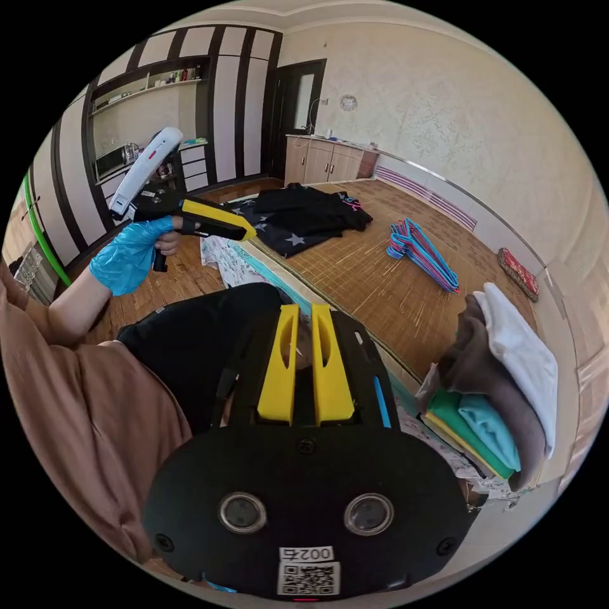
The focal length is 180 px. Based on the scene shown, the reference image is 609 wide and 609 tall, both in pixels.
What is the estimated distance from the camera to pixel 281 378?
0.230 ft

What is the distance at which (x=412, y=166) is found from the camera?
1.345 meters

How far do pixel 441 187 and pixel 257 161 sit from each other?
288.4 cm

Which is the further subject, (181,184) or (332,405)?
(181,184)

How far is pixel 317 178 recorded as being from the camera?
182.7 centimetres

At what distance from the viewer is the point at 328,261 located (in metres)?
0.555

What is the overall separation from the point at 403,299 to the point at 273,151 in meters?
3.496

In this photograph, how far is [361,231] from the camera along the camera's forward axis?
0.728 metres

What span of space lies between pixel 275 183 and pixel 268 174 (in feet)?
1.204

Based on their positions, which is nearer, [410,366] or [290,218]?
[410,366]

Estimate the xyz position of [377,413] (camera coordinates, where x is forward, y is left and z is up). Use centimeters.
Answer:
(5.7, -2.7, -4.0)

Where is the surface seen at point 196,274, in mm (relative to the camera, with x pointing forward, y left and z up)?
(1173, 836, 248)

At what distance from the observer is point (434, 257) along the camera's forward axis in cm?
62.2

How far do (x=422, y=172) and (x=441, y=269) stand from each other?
66.38 inches

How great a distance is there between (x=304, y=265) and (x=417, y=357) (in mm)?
410

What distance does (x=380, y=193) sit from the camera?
1281 millimetres

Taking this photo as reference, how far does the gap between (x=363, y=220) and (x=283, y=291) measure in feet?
1.890

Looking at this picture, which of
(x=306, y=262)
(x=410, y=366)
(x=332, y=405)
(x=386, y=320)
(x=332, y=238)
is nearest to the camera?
(x=332, y=405)

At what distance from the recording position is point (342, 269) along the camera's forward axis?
0.541 meters

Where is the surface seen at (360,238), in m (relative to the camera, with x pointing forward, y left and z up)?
(0.685, -0.219, 0.283)

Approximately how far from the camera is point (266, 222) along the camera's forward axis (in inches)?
25.46

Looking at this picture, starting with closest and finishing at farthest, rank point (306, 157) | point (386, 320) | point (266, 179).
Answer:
1. point (386, 320)
2. point (306, 157)
3. point (266, 179)
